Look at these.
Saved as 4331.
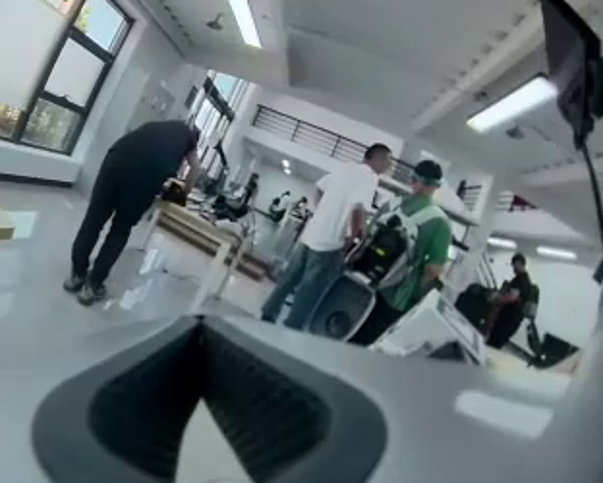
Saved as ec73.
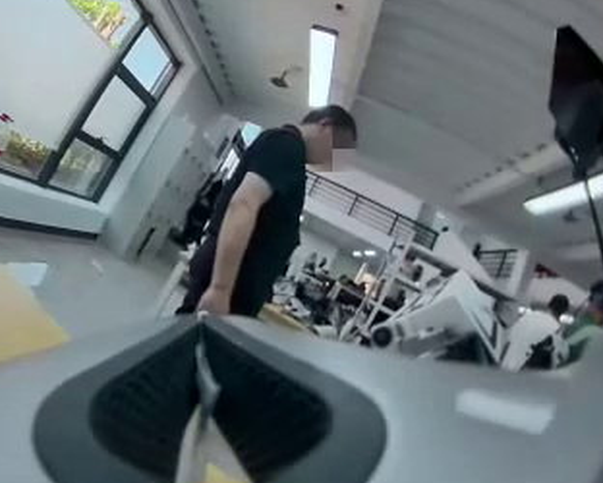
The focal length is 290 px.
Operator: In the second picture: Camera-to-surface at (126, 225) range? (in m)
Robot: Around 2.83 metres
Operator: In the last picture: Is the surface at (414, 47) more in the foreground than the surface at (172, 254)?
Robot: Yep
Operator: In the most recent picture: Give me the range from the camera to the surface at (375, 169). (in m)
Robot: Around 4.18 metres
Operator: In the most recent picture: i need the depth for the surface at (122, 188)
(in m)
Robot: Around 2.81 metres
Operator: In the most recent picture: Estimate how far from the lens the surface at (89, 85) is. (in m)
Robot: Around 1.91 metres
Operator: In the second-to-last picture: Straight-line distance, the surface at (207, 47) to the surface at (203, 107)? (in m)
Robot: Around 1.01 metres
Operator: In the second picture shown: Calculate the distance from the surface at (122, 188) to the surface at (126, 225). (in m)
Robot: Around 0.44 metres
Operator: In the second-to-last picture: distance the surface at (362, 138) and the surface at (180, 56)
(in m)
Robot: Around 3.42 metres
